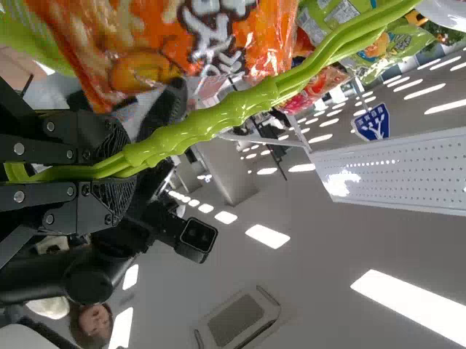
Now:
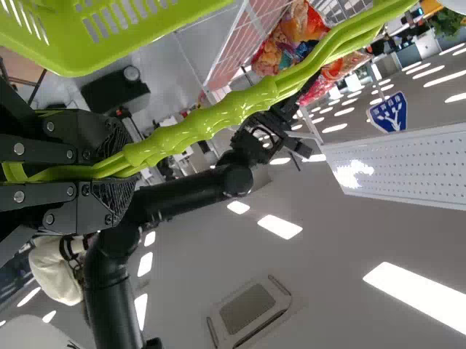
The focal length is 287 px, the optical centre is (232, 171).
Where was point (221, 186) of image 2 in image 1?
moved
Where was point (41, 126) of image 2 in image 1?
on the gripper
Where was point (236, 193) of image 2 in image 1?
moved
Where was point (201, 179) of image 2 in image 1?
moved
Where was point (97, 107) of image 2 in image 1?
hidden
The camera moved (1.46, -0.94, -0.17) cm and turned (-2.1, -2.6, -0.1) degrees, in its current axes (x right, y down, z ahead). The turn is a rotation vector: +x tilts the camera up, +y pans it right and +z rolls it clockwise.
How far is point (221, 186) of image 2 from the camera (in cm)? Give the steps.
Match in image 1: it moved, so can't triangulate
Depth ≈ 57.5 cm
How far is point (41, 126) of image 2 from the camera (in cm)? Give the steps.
Match in image 1: it moves with the camera, so can't triangulate
Depth ≈ 14.3 cm
